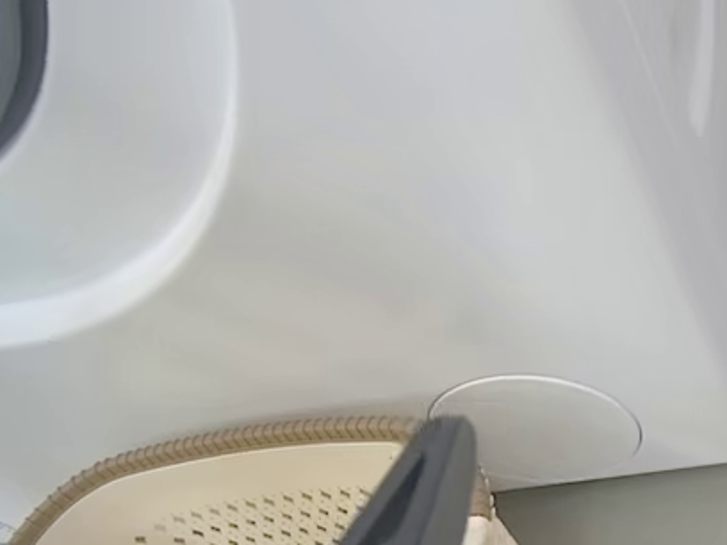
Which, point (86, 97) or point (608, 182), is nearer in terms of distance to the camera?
point (608, 182)

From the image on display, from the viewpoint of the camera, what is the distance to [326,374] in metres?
0.436

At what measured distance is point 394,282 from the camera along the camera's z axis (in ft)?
1.212

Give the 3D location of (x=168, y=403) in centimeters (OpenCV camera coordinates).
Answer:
(-9.4, 6.8, 48.8)

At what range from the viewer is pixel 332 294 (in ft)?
1.268

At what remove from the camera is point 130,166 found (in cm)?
38.1

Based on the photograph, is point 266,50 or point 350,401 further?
point 350,401

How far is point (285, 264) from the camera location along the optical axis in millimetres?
375

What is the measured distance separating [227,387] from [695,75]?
275mm

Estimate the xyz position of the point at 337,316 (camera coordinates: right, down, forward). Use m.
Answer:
(-0.009, 0.020, 0.396)

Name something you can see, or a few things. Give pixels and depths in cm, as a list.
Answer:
- round white cap [533,431]: 44.3 cm

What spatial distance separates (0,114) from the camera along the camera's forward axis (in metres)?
0.372

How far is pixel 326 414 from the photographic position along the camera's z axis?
1.535ft

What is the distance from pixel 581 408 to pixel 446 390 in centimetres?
6.6

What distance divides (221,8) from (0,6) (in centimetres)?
8.7

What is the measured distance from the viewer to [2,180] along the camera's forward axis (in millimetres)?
407

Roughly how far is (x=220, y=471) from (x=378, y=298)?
0.163m

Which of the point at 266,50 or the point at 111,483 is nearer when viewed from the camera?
the point at 266,50
